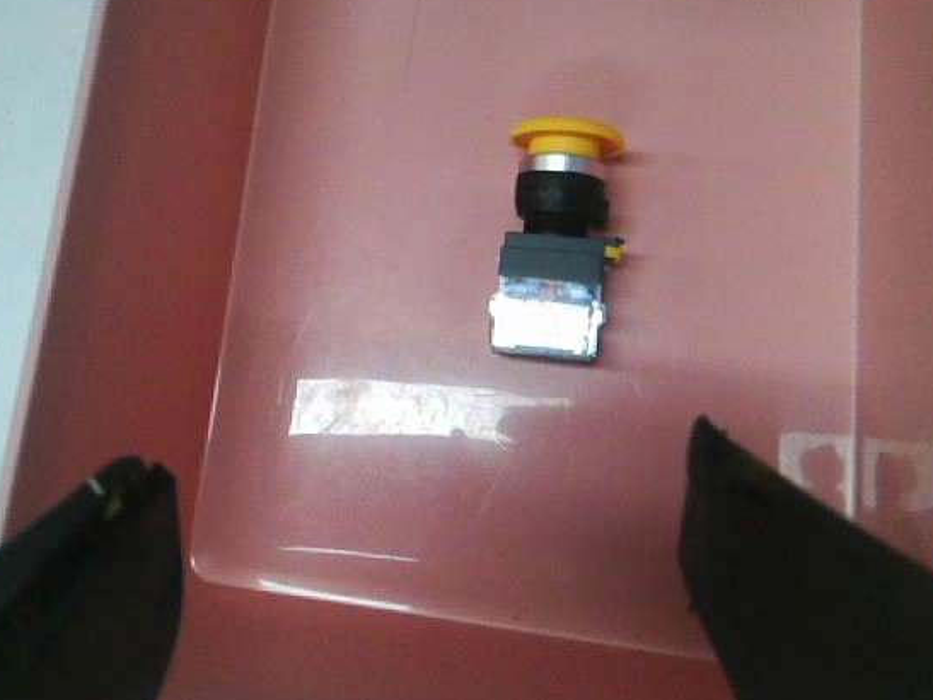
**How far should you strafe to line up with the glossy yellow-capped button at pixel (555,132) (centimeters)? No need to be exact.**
The left-right offset of the glossy yellow-capped button at pixel (555,132) with respect to the end effector is 4 cm right.

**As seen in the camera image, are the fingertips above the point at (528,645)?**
Yes.

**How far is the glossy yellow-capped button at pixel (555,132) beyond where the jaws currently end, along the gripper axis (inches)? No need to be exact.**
Along the gripper's pointing direction, the glossy yellow-capped button at pixel (555,132) lies ahead of the fingertips by 7 in.

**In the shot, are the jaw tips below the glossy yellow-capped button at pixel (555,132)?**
Yes.

